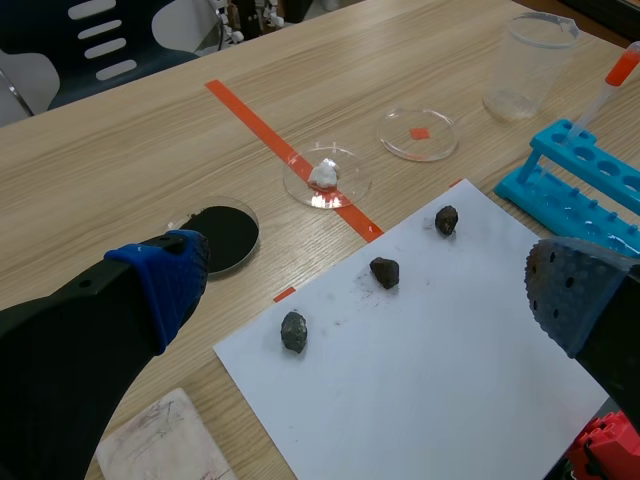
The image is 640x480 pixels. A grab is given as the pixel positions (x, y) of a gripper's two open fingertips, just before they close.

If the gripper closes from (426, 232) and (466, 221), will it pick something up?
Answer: Yes

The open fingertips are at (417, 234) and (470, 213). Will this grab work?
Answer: Yes

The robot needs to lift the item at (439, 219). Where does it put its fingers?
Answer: [[427, 228], [462, 221]]

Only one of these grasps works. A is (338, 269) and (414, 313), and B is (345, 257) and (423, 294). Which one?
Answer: B

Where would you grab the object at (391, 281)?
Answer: [[365, 284], [405, 264]]

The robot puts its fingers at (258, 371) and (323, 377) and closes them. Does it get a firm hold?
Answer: No

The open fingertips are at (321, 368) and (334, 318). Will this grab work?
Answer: No

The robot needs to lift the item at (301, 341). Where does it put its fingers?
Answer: [[269, 331], [321, 338]]

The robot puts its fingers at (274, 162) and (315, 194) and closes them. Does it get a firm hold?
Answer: No

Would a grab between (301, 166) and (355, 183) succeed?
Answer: Yes

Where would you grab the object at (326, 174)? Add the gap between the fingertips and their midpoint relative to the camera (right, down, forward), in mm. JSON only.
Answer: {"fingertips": [[309, 168], [346, 188]], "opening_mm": 48, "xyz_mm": [4, -71, 406]}

